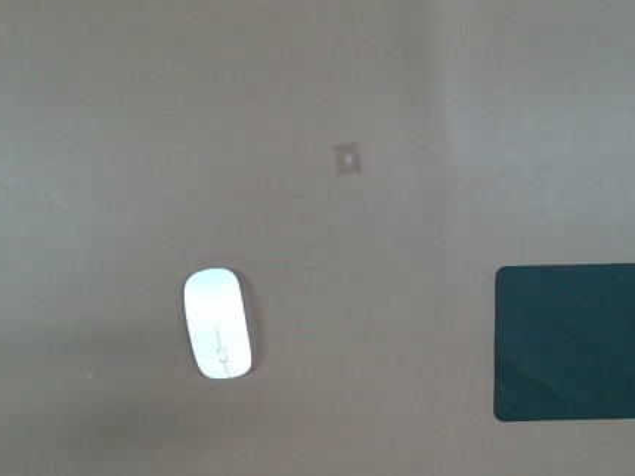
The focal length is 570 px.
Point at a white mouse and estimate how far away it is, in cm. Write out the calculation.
Location: (216, 318)
Endpoints: (208, 270), (225, 378)
Apparent size = sqrt((225 - 208)^2 + (378 - 270)^2) = 109 px
Physical size: about 11.2 cm
Distance from the camera = focal length * physical size / apparent size = 570 * 11.2 / 109 = 58.6 cm
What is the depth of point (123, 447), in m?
0.60
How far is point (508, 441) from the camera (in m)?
0.60
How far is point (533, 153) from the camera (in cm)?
56.1
